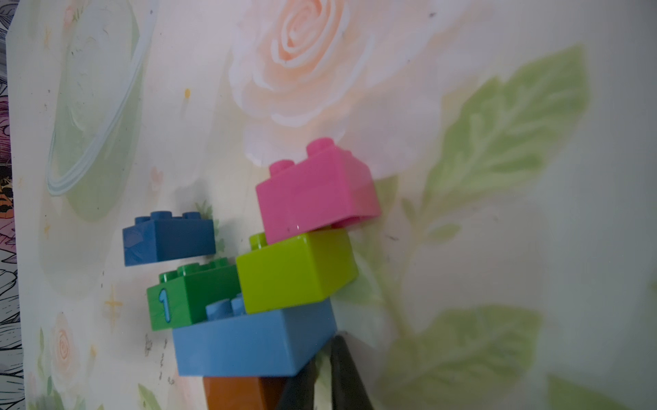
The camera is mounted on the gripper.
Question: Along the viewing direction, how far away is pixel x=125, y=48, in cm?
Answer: The estimated depth of pixel x=125, y=48 from the camera is 18.6 centimetres.

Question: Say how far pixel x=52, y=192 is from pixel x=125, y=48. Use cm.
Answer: Going straight from pixel x=52, y=192 to pixel x=125, y=48 covers 20.4 centimetres.

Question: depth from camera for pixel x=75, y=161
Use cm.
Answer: The z-distance from the camera to pixel x=75, y=161 is 23.6 centimetres.

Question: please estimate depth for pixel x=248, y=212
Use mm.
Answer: In camera coordinates, pixel x=248, y=212 has a depth of 123 millimetres.

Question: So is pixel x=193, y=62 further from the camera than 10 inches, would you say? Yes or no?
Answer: no

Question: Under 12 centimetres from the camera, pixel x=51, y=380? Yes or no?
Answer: no

